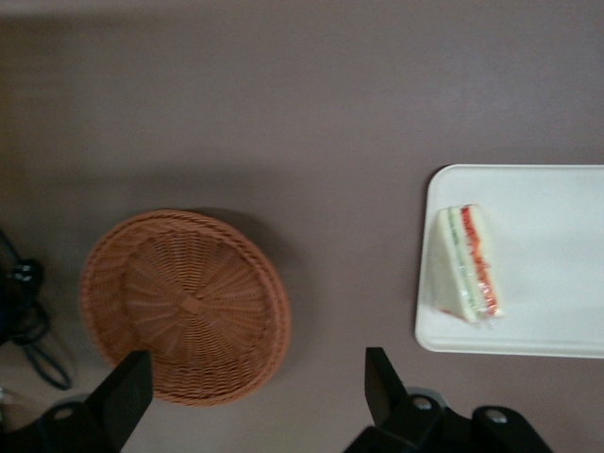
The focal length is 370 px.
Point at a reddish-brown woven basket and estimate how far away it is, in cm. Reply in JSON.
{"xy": [176, 287], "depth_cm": 52.4}
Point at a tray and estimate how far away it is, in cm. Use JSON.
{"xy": [542, 209], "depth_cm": 46.4}
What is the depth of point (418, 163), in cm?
46.3
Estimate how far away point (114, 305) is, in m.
0.532
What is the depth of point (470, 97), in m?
0.436
